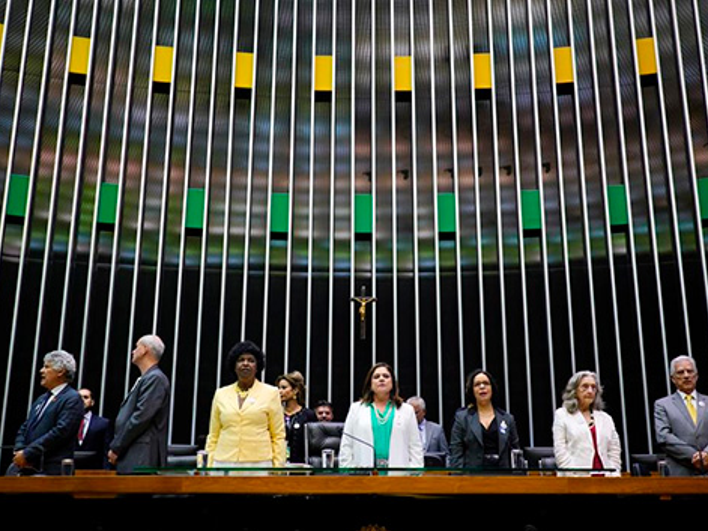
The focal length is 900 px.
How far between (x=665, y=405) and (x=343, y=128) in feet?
21.0

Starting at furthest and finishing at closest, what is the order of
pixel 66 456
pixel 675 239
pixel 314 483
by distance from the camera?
1. pixel 675 239
2. pixel 66 456
3. pixel 314 483

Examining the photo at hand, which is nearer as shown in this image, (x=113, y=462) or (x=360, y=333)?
(x=113, y=462)

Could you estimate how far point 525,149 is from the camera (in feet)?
36.2

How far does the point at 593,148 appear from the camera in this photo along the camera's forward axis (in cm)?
1088

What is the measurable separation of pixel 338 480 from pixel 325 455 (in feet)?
1.05

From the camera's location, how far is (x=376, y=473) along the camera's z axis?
4354mm

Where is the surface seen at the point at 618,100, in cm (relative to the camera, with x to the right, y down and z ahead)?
(321, -200, 1082)

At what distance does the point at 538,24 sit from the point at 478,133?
1560 mm

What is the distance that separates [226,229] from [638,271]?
489 centimetres

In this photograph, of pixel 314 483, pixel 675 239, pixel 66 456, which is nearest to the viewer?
pixel 314 483

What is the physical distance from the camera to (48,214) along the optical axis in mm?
10407

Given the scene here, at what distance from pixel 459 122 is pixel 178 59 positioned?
11.8ft

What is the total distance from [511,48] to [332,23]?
2.29 metres

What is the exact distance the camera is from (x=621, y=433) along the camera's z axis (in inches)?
388

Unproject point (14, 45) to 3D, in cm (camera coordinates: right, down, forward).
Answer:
(-399, -258, 1058)

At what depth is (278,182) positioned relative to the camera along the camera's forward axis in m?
11.1

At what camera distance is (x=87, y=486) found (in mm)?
4382

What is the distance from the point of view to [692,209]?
1033 centimetres

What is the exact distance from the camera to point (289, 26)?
1142 cm

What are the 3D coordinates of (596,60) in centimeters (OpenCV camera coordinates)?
(297, -251, 1096)

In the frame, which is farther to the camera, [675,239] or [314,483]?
[675,239]

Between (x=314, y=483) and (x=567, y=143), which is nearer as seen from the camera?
(x=314, y=483)
